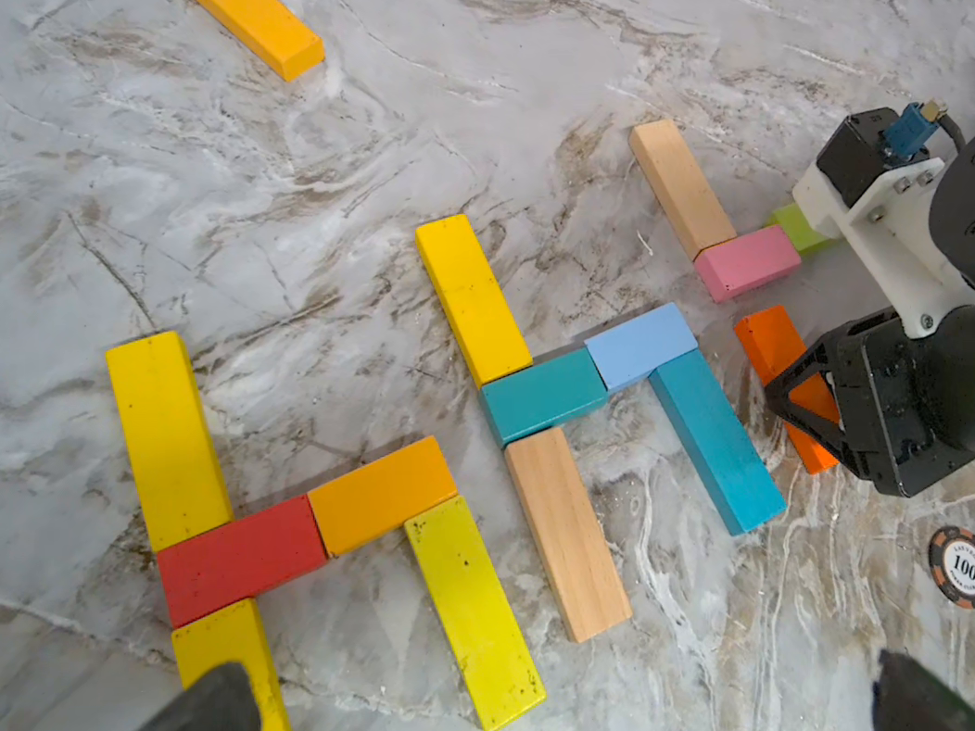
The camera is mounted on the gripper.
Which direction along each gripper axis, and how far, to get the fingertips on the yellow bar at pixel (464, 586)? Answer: Shift 0.043 m to the left, 0.127 m down and 0.136 m forward.
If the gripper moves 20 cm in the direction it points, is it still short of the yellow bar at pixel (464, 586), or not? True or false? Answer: False.
